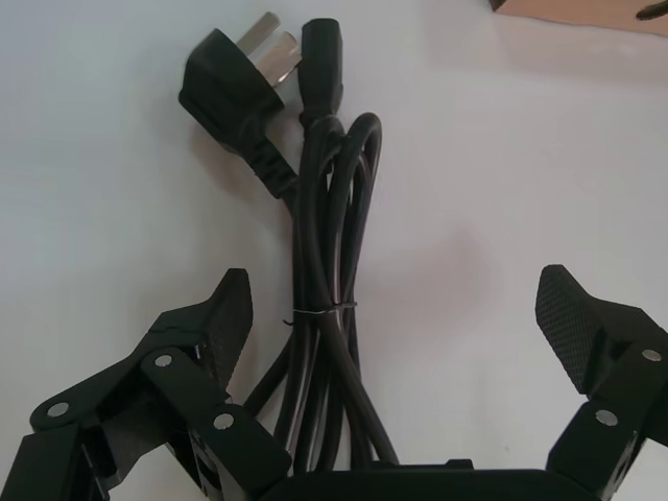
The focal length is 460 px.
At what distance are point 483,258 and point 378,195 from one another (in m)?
0.059

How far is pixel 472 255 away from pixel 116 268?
0.144 m

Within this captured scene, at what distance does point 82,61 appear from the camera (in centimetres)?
16.2

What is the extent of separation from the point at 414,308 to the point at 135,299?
10.7 centimetres

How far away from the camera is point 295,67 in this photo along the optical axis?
18.4 cm

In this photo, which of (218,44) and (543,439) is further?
(543,439)

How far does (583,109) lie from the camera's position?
0.776 feet

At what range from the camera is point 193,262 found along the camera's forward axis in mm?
167

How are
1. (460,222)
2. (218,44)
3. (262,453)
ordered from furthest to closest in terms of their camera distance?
(460,222) > (218,44) > (262,453)

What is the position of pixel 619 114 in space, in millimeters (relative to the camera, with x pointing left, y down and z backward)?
(-162, -77, -245)

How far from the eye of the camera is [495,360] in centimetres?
20.2

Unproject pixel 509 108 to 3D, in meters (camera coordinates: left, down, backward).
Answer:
(-0.087, -0.071, -0.220)

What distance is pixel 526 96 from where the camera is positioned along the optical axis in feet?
0.735

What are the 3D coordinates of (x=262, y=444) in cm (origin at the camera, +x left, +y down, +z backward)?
(1.2, 3.3, -7.7)

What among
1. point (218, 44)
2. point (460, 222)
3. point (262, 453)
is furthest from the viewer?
point (460, 222)

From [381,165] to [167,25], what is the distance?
96 millimetres

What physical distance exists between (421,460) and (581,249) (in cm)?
13.3

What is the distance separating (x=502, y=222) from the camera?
21.2 cm

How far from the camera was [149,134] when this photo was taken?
0.167 m

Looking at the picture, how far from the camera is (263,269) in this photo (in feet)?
0.573

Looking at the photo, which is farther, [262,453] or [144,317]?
[144,317]

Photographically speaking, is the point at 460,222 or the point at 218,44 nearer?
the point at 218,44

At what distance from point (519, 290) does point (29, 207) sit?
19.7cm
